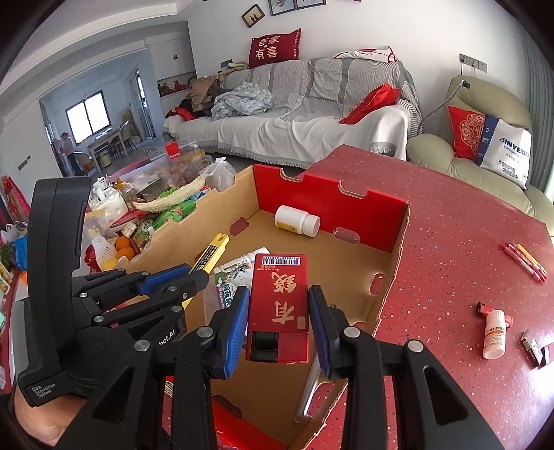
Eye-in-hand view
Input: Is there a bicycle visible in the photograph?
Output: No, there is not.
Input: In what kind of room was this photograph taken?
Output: A living room.
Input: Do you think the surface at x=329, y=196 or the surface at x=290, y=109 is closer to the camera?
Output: the surface at x=329, y=196
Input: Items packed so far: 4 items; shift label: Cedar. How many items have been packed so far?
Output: 4 items.
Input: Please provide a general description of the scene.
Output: A black gripper with blue-tipped fingers is positioned at an open box that contains several items, including a white bottle and a red object with gold markings. The box rests on a reddish table with a few other small items on it. Behind the table are a sofa draped with a striped cover and a green armchair with cushions.
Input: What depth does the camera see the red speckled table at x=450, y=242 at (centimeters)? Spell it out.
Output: twenty-eight centimetres
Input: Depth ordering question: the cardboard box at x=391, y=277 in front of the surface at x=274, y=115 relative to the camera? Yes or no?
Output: yes
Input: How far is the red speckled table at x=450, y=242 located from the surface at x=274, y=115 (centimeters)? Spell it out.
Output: one hundred sixty-one centimetres
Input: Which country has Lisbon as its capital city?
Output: Lisbon is the capital city of Portugal.
